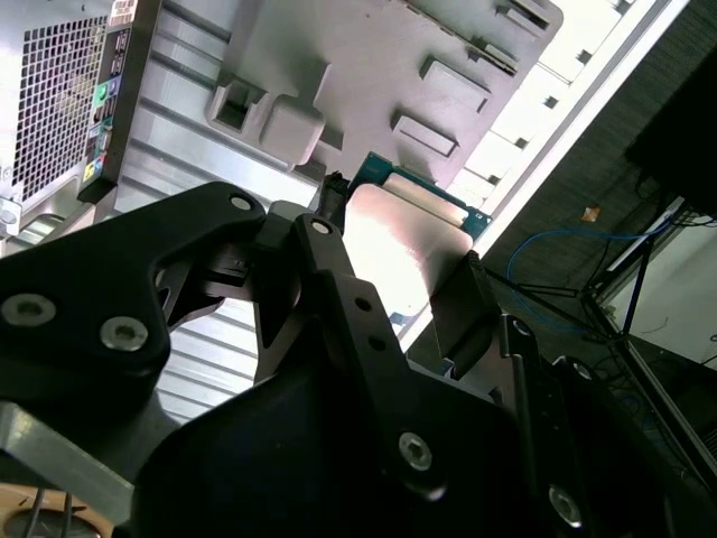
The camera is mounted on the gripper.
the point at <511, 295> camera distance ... 150.5 centimeters
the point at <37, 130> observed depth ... 25.8 centimeters
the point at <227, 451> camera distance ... 6.2 centimeters
